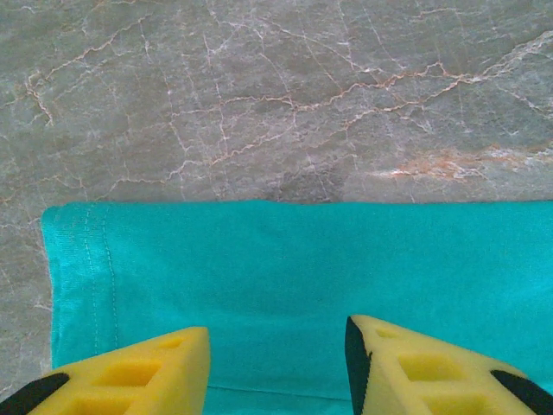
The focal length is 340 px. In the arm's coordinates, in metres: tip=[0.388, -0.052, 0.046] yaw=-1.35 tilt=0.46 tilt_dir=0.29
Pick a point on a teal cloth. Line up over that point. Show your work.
Teal cloth: pixel (285, 268)
Spot straight below the gripper: (279, 309)
Gap right in the image ~ 0.002 m
Gap up in the image ~ 0.014 m
Image right, in the arm's axes = (cos(yaw), sin(yaw)) = (cos(-1.35), sin(-1.35)) = (0.219, -0.976)
Image up, in the arm's axes = (-sin(yaw), cos(yaw)) = (0.976, 0.219)
Move = gap right * image right + gap up * image up = 0.002 * (0.219, -0.976) + 0.014 * (0.976, 0.219) = (0.014, 0.001) m
New position = tip + move = (0.388, -0.052) + (0.014, 0.001) = (0.402, -0.051) m
Length of the move = sqrt(0.014**2 + 0.001**2) = 0.014 m
Lined up before the move (within 0.02 m)? 0.014 < 0.02, so yes
